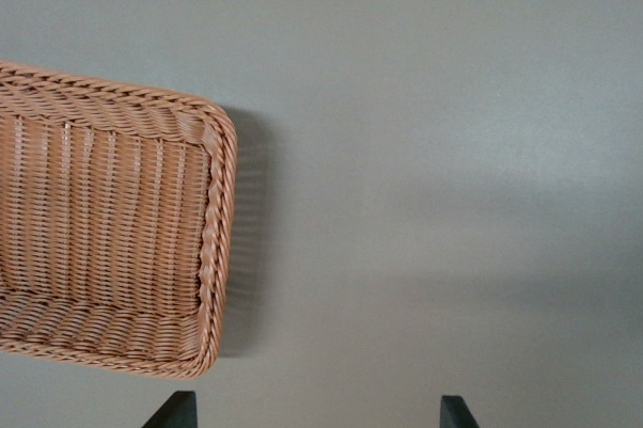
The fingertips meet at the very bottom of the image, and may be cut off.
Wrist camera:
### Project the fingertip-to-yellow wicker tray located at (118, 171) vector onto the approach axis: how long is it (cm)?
Approx. 23.6cm

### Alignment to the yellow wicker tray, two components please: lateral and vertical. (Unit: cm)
20.5cm left, then 12.7cm up

